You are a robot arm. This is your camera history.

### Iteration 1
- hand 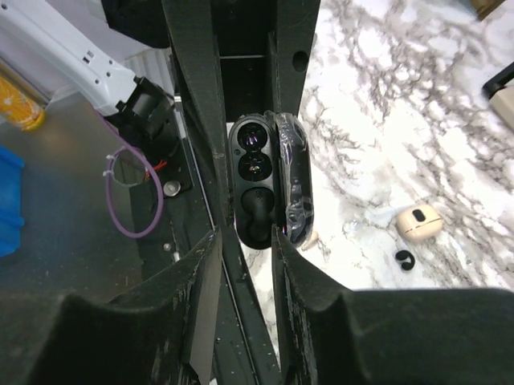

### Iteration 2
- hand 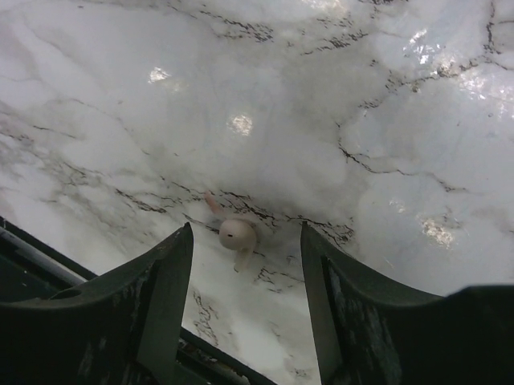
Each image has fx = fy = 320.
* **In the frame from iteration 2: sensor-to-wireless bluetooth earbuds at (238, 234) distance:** 15.0 cm
